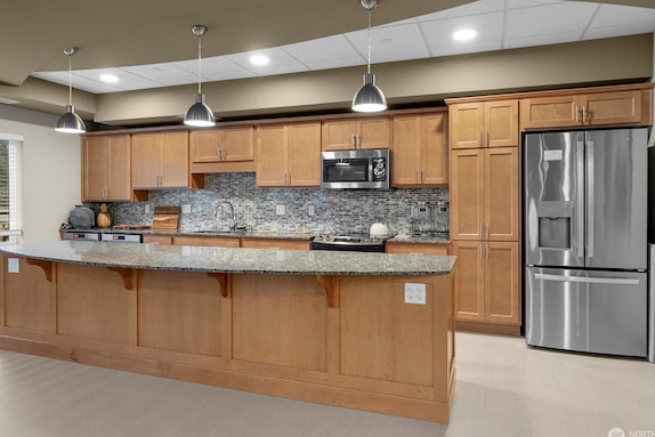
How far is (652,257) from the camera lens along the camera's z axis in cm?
353

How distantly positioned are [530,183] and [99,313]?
149 inches

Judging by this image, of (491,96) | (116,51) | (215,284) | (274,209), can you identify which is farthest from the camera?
(274,209)

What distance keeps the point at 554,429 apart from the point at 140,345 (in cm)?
277

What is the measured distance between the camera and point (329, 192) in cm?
552

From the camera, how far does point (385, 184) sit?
15.8 ft

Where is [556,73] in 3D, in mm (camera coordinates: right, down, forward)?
(2113, -1340, 3994)

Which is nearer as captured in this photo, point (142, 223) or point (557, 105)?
point (557, 105)

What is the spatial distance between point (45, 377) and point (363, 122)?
12.4 feet

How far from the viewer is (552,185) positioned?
3858 mm

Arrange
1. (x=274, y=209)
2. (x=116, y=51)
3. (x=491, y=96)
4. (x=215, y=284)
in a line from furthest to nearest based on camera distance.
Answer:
(x=274, y=209) → (x=491, y=96) → (x=116, y=51) → (x=215, y=284)

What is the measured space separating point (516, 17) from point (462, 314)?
2.70 metres

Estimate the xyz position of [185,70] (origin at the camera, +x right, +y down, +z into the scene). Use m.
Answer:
(-1.59, -1.66, 4.85)

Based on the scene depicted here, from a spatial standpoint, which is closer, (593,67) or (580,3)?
(580,3)

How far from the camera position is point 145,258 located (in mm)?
3008

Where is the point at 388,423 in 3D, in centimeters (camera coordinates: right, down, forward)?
(35, 117, 249)

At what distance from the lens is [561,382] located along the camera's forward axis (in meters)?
3.14

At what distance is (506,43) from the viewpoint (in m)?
3.98

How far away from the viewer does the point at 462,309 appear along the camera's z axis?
431cm

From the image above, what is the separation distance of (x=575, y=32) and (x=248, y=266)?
134 inches

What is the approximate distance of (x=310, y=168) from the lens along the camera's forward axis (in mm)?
5195

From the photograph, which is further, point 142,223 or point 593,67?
point 142,223

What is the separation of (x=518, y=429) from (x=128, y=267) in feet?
8.34
